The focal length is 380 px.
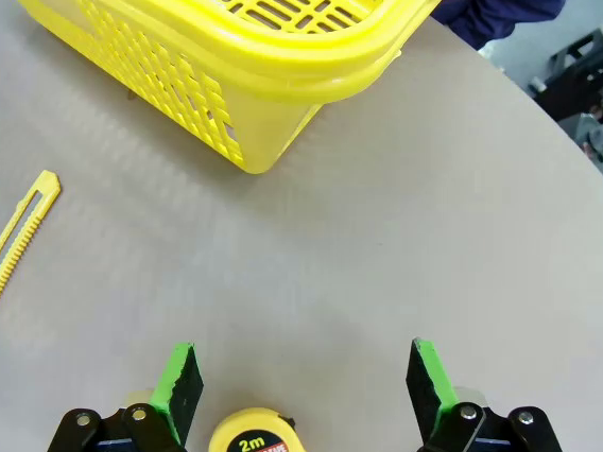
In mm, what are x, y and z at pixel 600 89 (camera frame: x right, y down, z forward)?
(1273, -584, 1210)

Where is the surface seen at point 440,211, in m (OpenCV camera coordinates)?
(0.106, -0.011, 0.281)

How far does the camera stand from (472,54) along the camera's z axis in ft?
1.05

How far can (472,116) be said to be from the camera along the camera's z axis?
30.5 centimetres

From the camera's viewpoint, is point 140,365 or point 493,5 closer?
point 140,365

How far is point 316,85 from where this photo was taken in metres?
0.08

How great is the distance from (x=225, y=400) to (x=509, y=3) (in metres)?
0.54

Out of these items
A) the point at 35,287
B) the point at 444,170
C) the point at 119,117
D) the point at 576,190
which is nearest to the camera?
the point at 35,287

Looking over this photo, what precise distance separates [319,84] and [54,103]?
27.6cm

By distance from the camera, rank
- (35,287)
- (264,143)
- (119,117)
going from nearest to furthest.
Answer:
(264,143), (35,287), (119,117)

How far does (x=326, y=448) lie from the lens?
235 millimetres

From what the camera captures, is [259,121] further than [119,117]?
No

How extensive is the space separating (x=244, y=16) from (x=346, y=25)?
0.09 metres

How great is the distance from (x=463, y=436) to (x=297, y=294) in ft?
0.59

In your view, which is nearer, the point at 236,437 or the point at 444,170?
the point at 236,437

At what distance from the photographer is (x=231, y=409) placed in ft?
0.76

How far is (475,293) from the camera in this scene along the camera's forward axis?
0.27 meters

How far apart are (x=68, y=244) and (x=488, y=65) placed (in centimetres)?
39.5

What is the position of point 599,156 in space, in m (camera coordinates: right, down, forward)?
(0.951, -0.224, 0.954)

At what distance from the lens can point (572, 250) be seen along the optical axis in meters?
0.30

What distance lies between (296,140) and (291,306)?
0.12 meters

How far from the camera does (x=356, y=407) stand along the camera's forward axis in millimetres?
244

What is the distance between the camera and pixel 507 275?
0.28 meters
